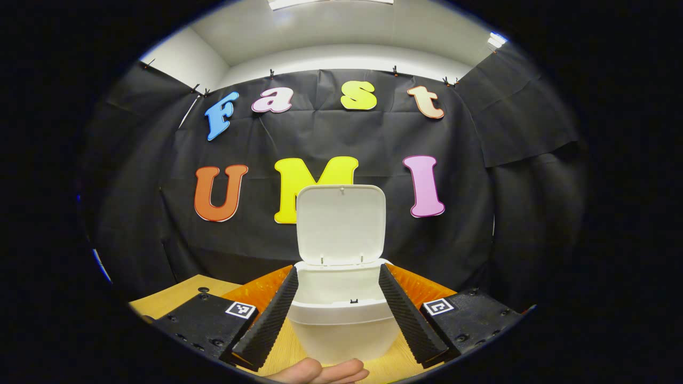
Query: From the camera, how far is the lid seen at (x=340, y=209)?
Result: about 30.7 centimetres
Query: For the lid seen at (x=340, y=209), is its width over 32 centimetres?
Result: no
